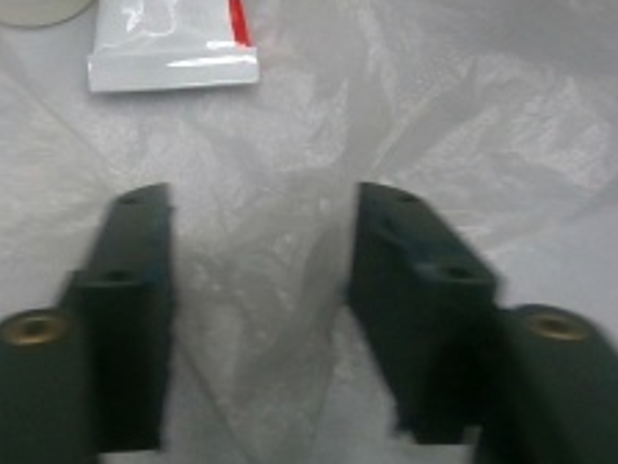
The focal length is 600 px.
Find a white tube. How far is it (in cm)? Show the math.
Position in the image: (172, 17)
Edges: (97, 19), (244, 19)
Size in the image = 244 - 97 = 147 px
True size ≈ 3.0 cm
Distance = focal length × true size / size in the image = 600 × 3.0 / 147 = 12.2 cm
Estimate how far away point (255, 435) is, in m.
0.095
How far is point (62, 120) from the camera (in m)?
0.120
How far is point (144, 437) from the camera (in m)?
0.079
